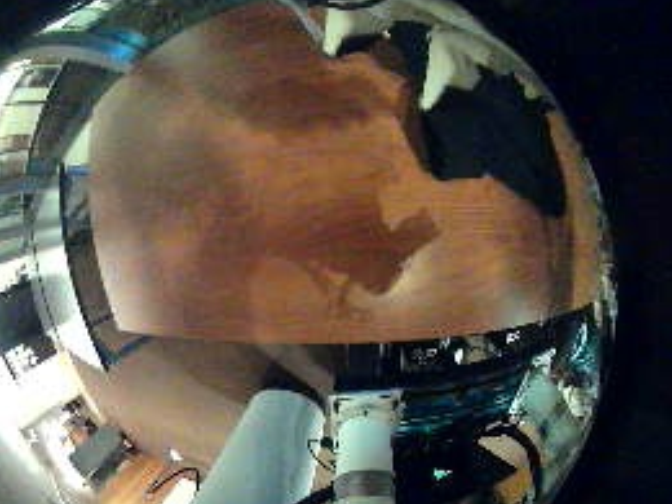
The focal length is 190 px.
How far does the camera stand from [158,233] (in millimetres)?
209

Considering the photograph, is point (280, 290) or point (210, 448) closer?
point (280, 290)

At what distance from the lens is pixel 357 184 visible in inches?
8.22

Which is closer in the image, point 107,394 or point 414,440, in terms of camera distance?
point 414,440

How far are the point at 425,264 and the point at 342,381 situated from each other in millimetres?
251

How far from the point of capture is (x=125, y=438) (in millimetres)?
1253

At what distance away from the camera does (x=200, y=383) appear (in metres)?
1.065

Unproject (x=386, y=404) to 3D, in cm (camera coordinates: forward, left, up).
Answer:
(27.7, -10.6, -25.1)

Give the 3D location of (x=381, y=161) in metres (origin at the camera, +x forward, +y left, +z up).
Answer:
(0.207, -0.051, 0.095)

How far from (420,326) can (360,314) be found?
0.248 feet

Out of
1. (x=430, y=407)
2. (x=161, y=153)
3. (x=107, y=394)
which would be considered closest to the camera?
(x=161, y=153)

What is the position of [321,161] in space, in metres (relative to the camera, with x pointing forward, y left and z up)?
(0.206, 0.011, 0.097)

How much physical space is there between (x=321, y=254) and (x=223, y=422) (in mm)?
2012

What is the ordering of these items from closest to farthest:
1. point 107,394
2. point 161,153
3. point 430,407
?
point 161,153 < point 430,407 < point 107,394

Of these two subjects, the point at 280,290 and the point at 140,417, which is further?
the point at 140,417

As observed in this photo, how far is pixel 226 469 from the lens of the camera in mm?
371

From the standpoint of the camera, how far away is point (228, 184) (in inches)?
8.13

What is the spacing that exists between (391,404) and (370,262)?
10.26 inches

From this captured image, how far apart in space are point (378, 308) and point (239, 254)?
17.6cm

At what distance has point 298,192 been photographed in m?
0.209

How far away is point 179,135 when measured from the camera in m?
0.198

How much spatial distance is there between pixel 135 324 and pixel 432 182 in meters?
0.527

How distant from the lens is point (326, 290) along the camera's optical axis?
0.716ft
